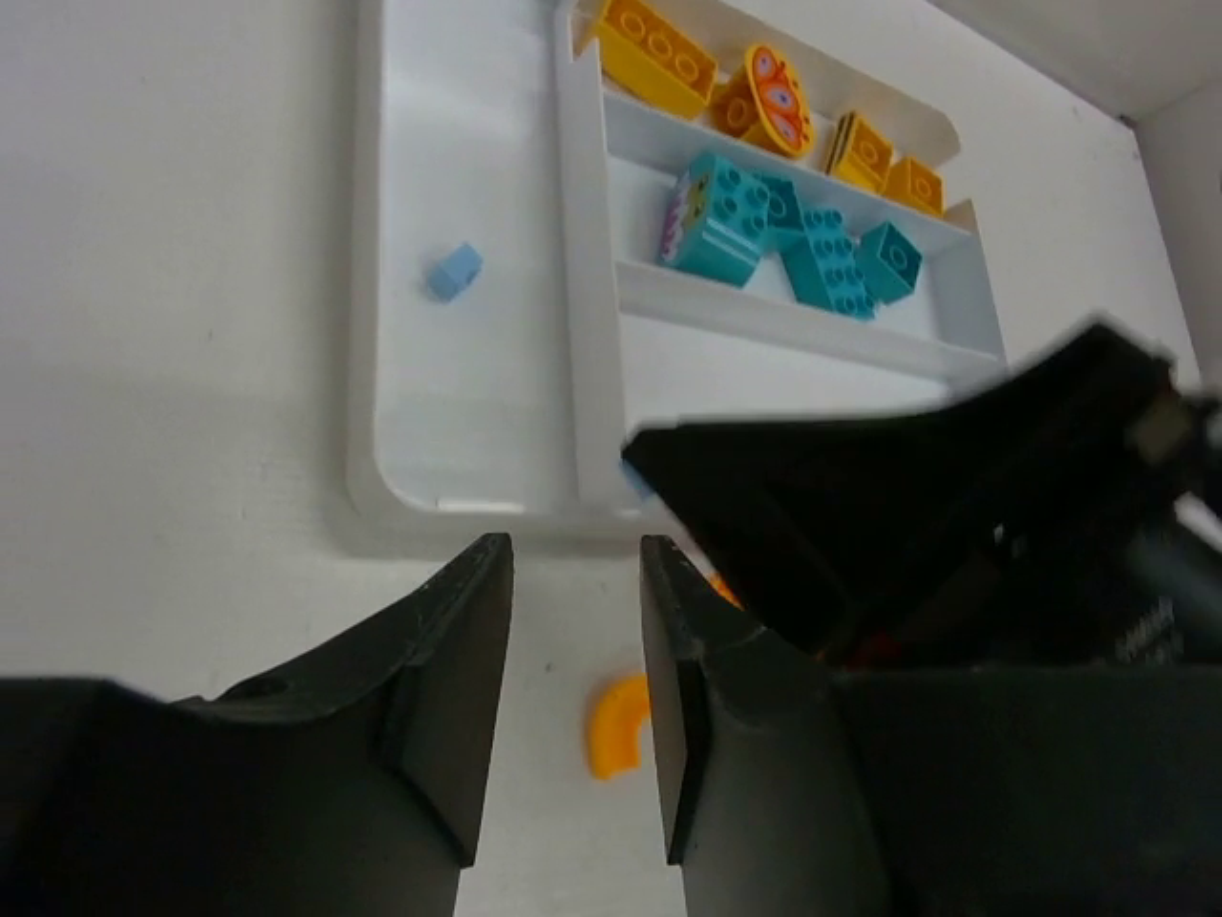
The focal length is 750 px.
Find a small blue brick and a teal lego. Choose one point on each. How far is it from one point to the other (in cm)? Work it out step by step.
Small blue brick: at (455, 272), depth ≈ 27.7 cm
Teal lego: at (715, 228), depth ≈ 31.7 cm
Gap in the image plane ≈ 10.6 cm
Depth gap = 31.7 - 27.7 = 4.0 cm
Straight-line distance = sqrt(gap in the image plane^2 + depth gap^2) = sqrt(10.6^2 + 4.0^2) = 11.3 cm
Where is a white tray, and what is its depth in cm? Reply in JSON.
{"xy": [499, 400], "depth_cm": 29.0}
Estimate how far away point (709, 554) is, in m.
0.20
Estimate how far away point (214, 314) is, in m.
0.25
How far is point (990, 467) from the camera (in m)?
0.16
